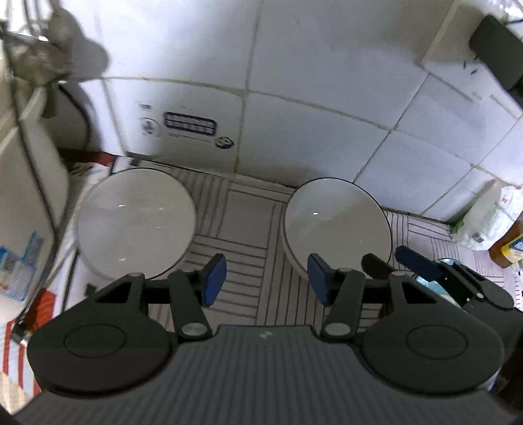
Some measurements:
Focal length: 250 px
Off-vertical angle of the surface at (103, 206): 42°
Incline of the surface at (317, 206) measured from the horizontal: 48°
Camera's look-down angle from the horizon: 61°
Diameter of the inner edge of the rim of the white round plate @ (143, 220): 104 mm
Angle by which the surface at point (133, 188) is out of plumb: 52°
